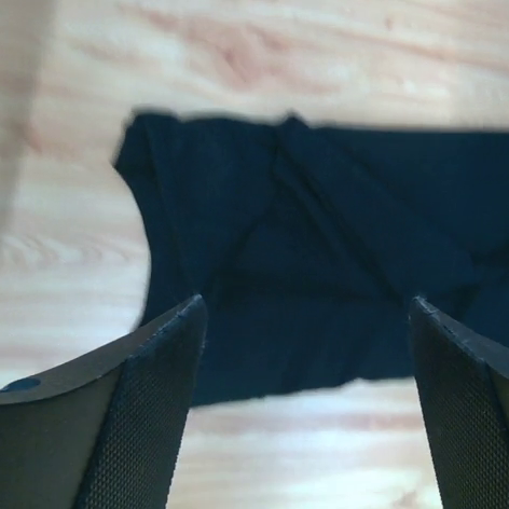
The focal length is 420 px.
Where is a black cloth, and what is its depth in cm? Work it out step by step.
Position in the image: (307, 233)
Opposite edges: (381, 131), (381, 377)
Apparent size = 377 - 131 = 246 px
Real size ~ 20.3 cm
Distance = focal length * real size / apparent size = 420 * 20.3 / 246 = 34.7 cm
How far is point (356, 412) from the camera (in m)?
0.336
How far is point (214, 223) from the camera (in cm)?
31.3
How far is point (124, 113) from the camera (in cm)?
31.2
